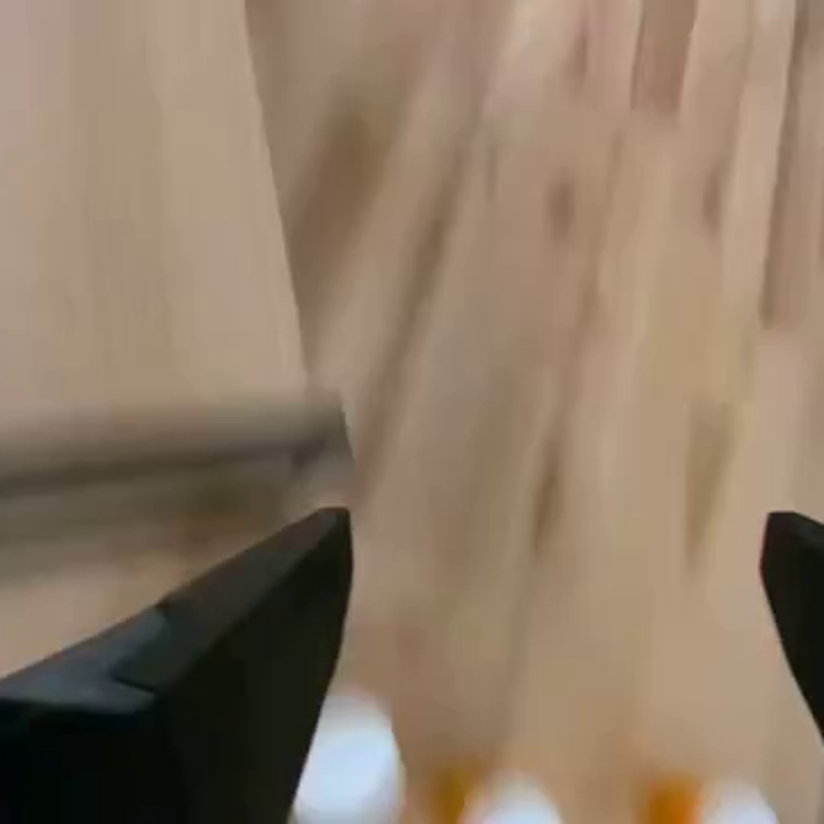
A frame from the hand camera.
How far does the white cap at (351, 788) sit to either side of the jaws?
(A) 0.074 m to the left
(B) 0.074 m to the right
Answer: (A) 0.074 m to the left
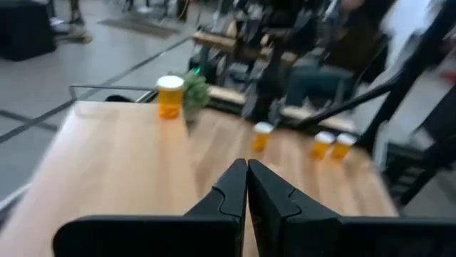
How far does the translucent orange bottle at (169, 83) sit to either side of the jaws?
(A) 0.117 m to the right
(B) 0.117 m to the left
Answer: (B) 0.117 m to the left
